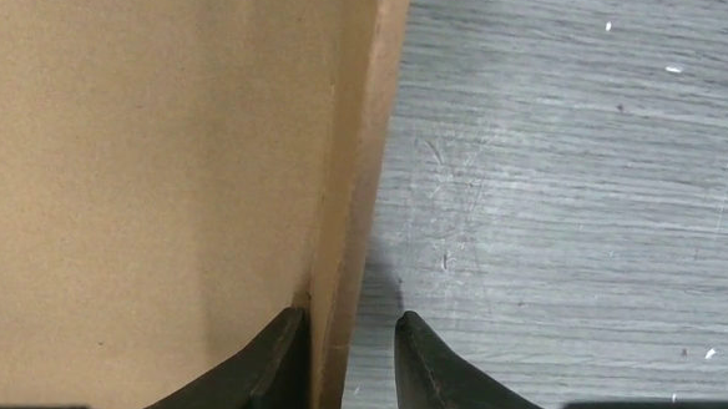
> does the plain brown corrugated cardboard box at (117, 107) fall within 0.12m of gripper tips
yep
